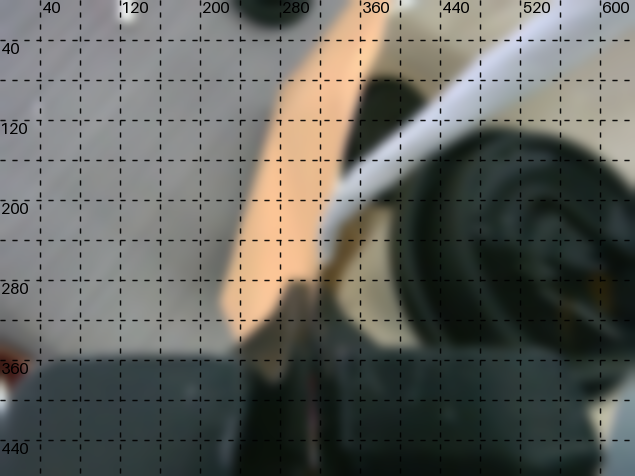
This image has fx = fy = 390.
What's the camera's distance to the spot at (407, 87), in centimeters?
27.6 cm
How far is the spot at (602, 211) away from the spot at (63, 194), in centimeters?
40.3 cm
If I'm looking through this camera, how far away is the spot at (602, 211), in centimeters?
11.5 cm
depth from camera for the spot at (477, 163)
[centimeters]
10.5 cm
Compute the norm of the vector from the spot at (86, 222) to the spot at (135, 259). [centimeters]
5.5 cm
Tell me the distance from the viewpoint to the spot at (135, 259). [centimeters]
36.7 cm
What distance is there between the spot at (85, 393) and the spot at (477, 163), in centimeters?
10.2 cm
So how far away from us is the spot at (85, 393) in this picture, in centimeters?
3.2 cm
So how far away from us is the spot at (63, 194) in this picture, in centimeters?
35.7 cm
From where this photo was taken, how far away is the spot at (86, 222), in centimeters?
36.0 cm
